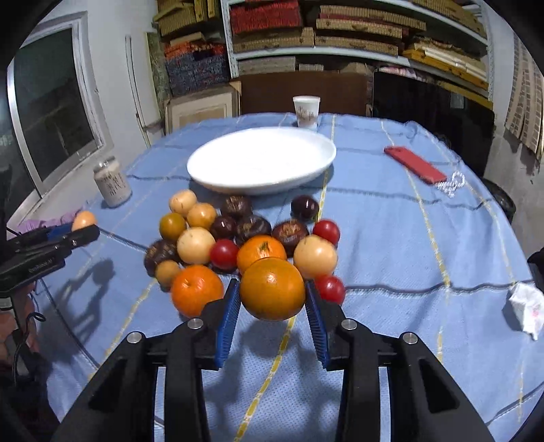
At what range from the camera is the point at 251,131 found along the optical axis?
43.0cm

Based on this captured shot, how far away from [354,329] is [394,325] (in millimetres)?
116

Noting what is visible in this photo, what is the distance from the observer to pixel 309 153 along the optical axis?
367mm

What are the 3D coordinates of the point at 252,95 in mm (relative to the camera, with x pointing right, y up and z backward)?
(-138, 914, -1182)

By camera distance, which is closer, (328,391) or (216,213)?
(328,391)

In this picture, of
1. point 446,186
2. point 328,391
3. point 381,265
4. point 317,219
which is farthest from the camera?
point 446,186

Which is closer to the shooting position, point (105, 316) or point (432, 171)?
point (105, 316)

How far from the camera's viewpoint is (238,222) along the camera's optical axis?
0.236 meters

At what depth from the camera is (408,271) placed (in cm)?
18.3

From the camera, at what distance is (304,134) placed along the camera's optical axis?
39.8 cm

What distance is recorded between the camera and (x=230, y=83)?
1.141m

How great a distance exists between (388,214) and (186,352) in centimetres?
27.2

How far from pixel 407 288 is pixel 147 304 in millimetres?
266

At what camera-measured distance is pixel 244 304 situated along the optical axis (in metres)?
0.109

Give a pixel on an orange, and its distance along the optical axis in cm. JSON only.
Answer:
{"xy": [272, 289], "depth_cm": 10.2}

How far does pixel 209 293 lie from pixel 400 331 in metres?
0.164

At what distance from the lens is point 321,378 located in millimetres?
126

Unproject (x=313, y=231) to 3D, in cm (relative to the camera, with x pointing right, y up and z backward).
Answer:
(4.2, 0.1, -21.7)
